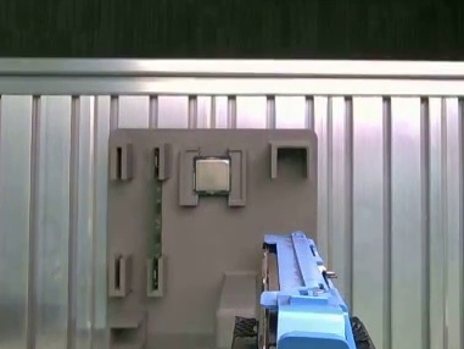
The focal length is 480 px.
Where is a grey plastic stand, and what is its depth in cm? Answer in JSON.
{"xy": [196, 195], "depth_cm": 46.7}
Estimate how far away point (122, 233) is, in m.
0.472
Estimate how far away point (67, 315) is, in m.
0.475
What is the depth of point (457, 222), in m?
0.494
